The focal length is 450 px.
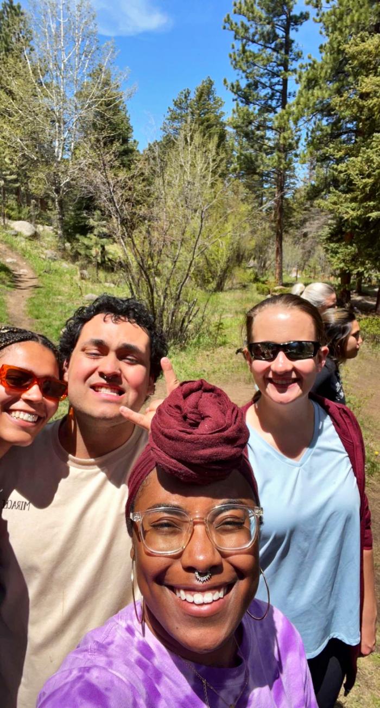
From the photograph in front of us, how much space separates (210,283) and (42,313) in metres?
6.91

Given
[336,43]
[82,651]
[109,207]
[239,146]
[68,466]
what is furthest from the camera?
[239,146]

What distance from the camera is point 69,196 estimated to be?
72.9ft

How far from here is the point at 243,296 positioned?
65.2ft

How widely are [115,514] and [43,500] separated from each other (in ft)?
0.77

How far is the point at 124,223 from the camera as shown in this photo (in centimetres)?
892

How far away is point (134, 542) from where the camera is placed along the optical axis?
1.02 m

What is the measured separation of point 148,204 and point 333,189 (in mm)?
8918

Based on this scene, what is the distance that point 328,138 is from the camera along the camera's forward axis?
17844 mm

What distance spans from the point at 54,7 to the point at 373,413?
21870mm

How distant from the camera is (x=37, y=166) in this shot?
2198cm

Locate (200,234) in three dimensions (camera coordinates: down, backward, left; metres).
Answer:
(-2.57, -9.57, -0.22)

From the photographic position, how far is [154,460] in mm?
977

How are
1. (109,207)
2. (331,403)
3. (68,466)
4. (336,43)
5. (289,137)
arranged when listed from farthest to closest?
(289,137) > (336,43) > (109,207) > (331,403) > (68,466)

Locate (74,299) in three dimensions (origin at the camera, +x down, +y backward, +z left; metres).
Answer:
(-1.55, -12.64, 3.27)

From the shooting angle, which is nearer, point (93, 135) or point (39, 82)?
point (93, 135)

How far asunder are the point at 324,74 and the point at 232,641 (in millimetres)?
20240

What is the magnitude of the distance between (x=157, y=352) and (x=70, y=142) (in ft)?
74.6

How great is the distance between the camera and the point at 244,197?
24797mm

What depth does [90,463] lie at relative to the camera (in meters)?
1.48

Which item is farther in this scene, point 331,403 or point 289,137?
point 289,137

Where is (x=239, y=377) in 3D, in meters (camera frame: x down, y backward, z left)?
(0.45, -8.77, -0.97)

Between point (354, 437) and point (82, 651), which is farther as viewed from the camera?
point (354, 437)
